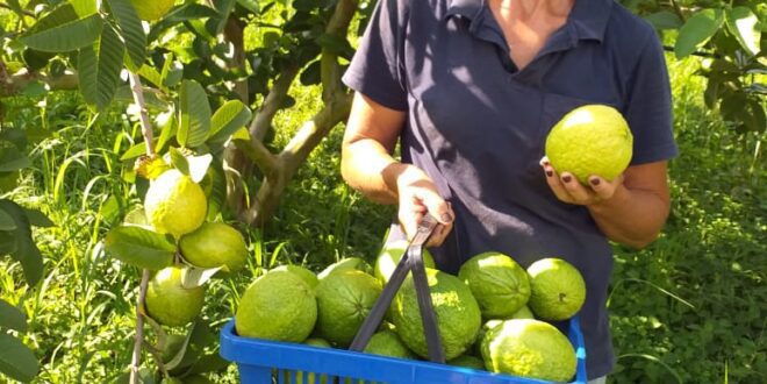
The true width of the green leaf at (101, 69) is 0.2 feet.
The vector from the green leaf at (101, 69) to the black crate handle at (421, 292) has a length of 1.8 feet.
